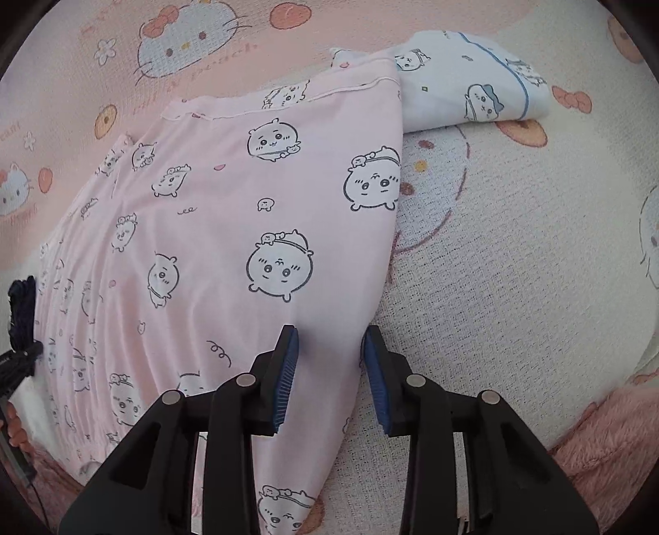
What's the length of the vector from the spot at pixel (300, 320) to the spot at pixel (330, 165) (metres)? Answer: 0.096 m.
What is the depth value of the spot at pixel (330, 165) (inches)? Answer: 5.9 in.
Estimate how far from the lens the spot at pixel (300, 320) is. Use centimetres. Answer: 12.8 cm.
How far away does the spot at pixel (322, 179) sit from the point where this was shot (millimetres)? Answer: 149 mm.
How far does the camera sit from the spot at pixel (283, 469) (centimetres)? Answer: 10.4 cm.
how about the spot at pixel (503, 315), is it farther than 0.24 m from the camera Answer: Nope.
